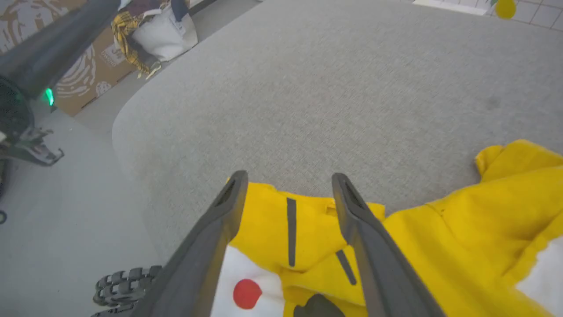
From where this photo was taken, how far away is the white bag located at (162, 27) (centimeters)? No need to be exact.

118 cm or so.

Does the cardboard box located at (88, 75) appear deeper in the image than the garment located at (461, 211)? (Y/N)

Y.

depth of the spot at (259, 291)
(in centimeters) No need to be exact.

It's about 15 cm away.

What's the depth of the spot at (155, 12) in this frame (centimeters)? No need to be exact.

I'd estimate 111 cm.

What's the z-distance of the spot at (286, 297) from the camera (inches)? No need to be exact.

It's 6 in away.

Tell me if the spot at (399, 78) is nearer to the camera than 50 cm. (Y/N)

Y.

